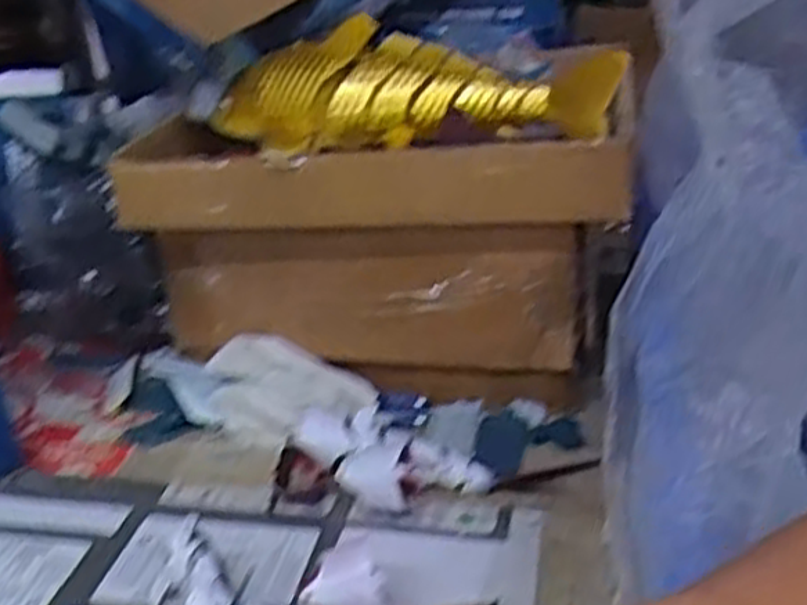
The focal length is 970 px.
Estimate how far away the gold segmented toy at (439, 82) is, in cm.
66.9
